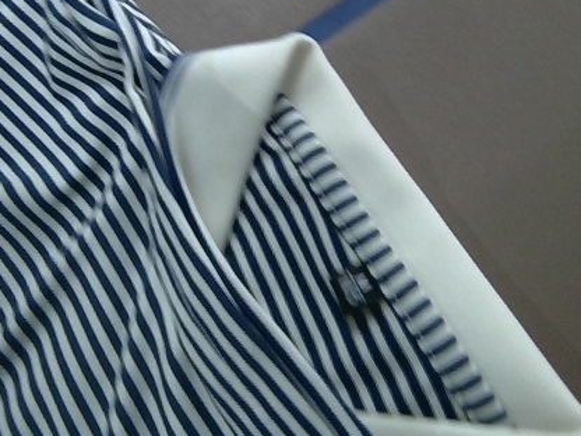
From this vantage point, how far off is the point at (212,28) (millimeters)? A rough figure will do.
236

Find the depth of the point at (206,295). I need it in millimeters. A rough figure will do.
210

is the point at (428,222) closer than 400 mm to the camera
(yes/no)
Yes

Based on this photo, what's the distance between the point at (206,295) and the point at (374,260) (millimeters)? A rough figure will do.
56

